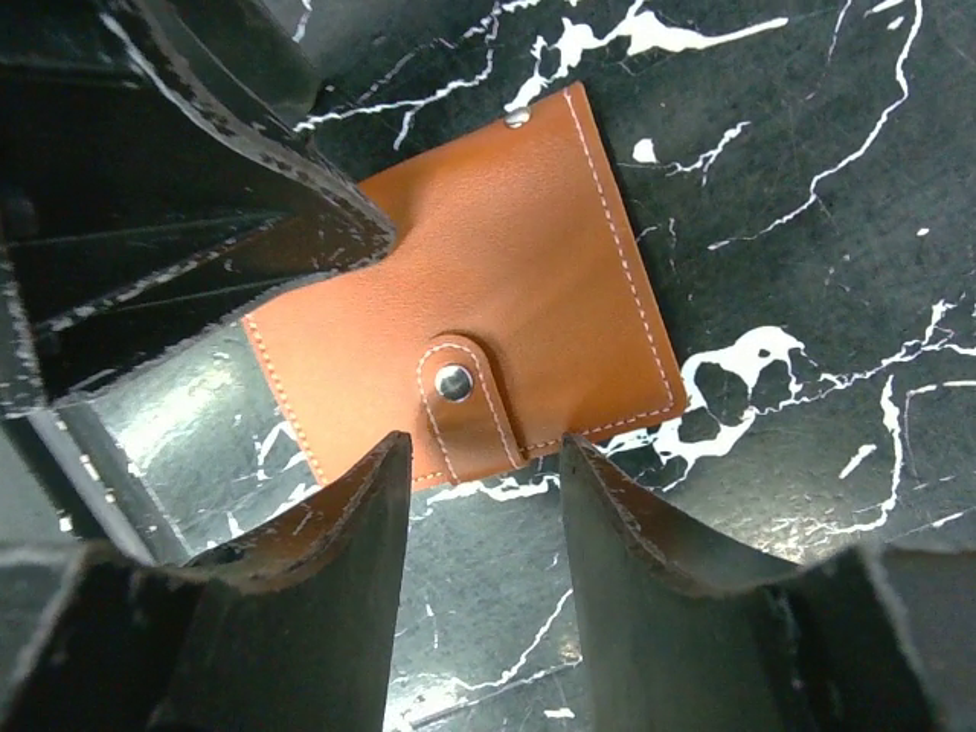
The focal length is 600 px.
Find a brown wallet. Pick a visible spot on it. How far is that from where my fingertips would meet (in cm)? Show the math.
Where the fingertips would meet: pixel (486, 450), depth ≈ 14.9 cm
Brown wallet: pixel (513, 281), depth ≈ 14.5 cm
Forward = object depth - fingertip depth = 14.5 - 14.9 = -0.4 cm
Right of the fingertips ≈ 0.6 cm
Down from the fingertips ≈ -4.1 cm
Total distance = √(forward² + right² + down²) = √((-0.4)² + 0.6² + (-4.1)²) = 4.2 cm
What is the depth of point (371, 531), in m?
0.099
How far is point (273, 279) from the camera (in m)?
0.127
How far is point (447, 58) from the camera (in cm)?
15.1
